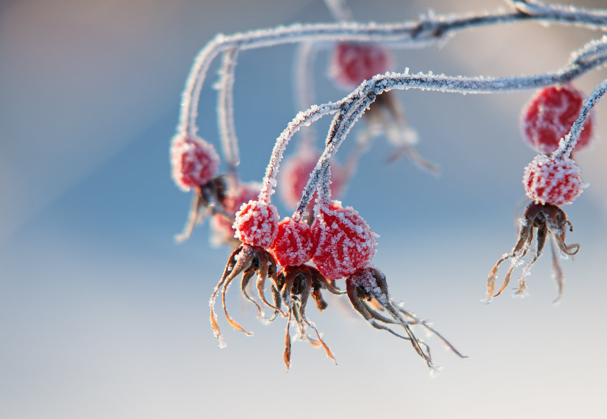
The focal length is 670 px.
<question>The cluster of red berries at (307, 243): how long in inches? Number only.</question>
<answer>0.9</answer>
